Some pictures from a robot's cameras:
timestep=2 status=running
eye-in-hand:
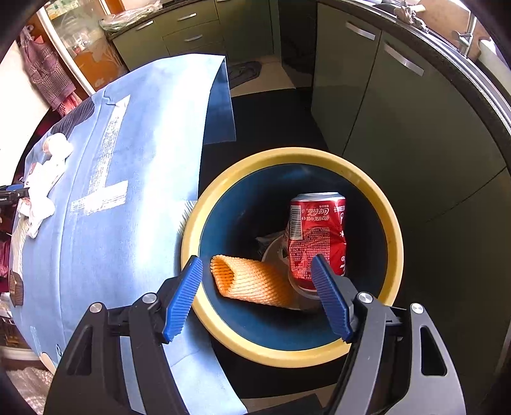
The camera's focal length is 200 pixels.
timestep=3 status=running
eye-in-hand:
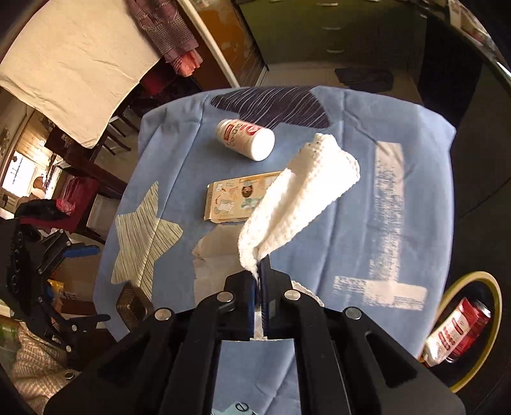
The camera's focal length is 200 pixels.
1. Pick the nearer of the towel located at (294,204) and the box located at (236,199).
towel
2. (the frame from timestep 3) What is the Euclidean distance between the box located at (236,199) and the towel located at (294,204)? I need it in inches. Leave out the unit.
6.0
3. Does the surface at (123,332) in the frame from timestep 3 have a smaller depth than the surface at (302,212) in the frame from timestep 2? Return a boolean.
false
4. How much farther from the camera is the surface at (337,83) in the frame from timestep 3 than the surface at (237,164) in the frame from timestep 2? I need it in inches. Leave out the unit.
38.0
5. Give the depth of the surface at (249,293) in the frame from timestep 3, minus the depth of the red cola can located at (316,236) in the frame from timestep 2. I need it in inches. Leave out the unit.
-4.8
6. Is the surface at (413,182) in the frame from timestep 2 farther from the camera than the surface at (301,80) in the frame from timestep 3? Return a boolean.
false
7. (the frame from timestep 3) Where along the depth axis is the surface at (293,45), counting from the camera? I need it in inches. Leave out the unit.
45.6
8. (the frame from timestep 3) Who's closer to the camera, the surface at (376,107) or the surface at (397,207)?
surface at (397,207)
